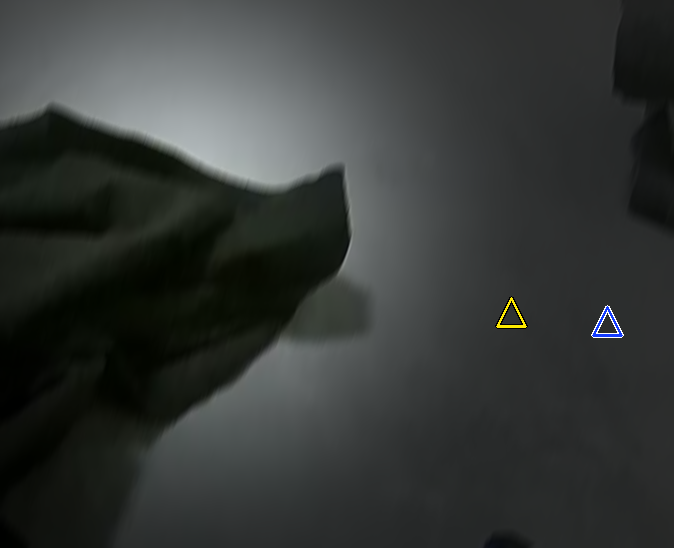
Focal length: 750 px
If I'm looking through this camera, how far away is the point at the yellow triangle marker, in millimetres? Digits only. 308
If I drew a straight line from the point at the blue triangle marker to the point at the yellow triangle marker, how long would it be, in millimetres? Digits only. 44
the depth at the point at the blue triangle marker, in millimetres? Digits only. 308
